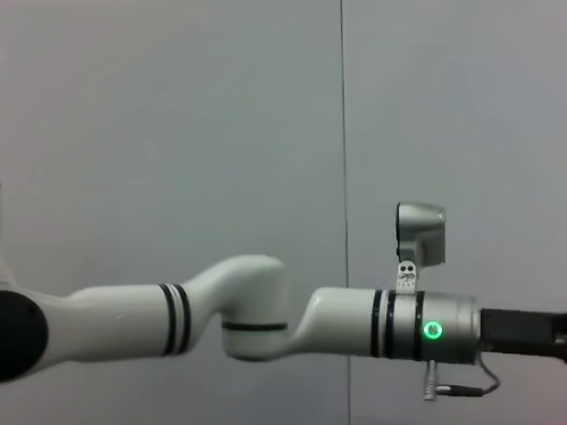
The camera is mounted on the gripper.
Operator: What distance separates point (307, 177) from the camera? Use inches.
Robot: 31.0 in
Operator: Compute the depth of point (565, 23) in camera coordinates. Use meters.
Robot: 0.870 m
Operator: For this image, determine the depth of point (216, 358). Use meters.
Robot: 0.740 m
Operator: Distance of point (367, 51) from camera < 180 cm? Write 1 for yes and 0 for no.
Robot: 1
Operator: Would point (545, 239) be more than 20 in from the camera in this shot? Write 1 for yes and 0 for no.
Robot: 1
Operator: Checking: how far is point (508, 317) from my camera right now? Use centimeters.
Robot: 52.8 cm
